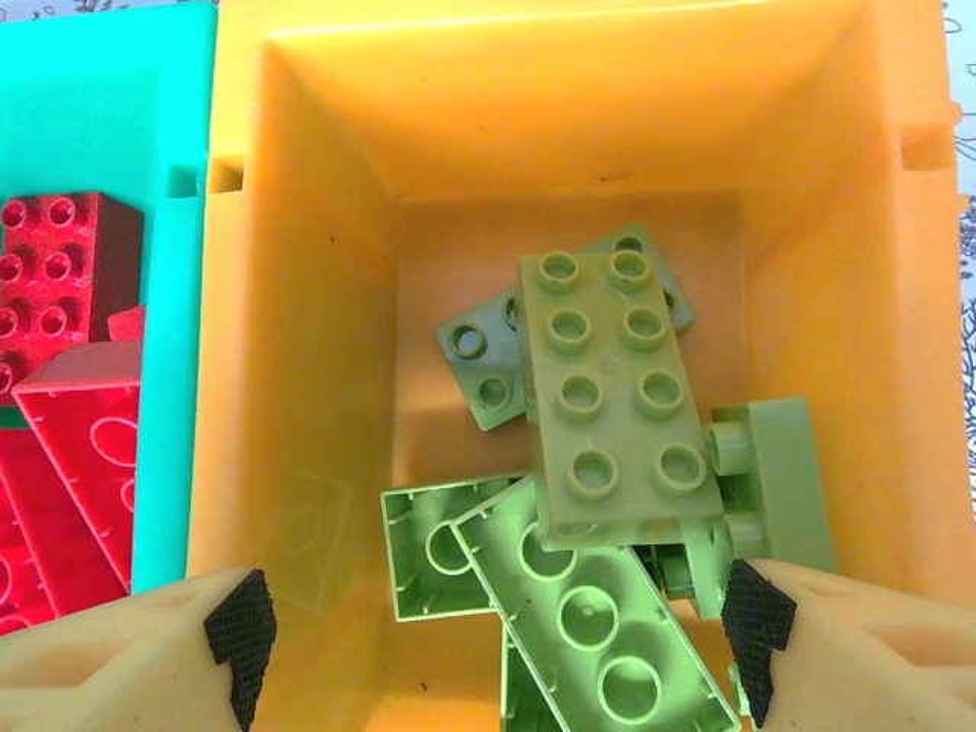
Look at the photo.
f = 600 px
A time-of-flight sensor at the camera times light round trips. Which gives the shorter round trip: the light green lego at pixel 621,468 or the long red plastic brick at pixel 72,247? The light green lego
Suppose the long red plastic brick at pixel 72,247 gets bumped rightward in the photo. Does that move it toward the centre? Yes
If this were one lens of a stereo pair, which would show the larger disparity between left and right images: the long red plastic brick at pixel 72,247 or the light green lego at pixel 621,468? The light green lego
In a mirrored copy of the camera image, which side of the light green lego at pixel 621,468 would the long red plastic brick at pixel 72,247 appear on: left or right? Right
